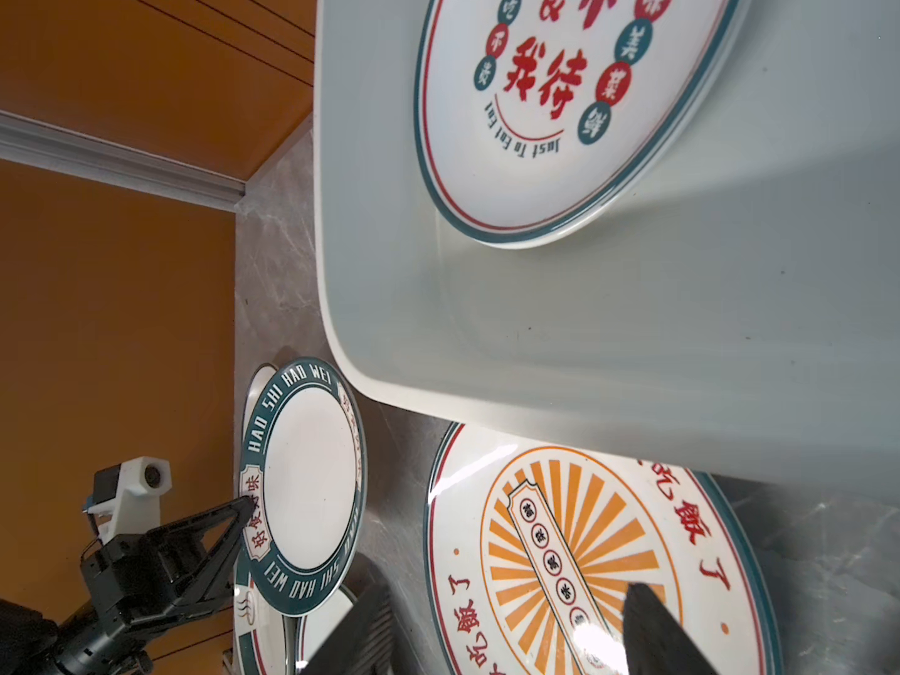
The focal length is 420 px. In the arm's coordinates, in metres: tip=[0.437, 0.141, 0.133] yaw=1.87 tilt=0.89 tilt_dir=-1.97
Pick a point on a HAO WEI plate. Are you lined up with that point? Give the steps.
HAO WEI plate: at (550, 524)
Where the gripper would land if it went straight down: (682, 507)
Gap right in the picture ≈ -0.075 m
Gap up in the picture ≈ -0.023 m
Picture right, in the arm's axes = (cos(yaw), sin(yaw)) = (cos(1.87), sin(1.87)) = (-0.295, 0.956)
Picture up, in the arm's axes = (-sin(yaw), cos(yaw)) = (-0.956, -0.295)
Move = gap right × picture right + gap up × picture up = -0.075 × (-0.295, 0.956) + (-0.023) × (-0.956, -0.295) = (0.044, -0.065) m
Goal = tip + move = (0.437, 0.141) + (0.044, -0.065) = (0.481, 0.076) m
Length of the move = √(0.044² + (-0.065)²) = 0.078 m
Lined up (within 0.02 m)? 0.078 ≥ 0.02, so no
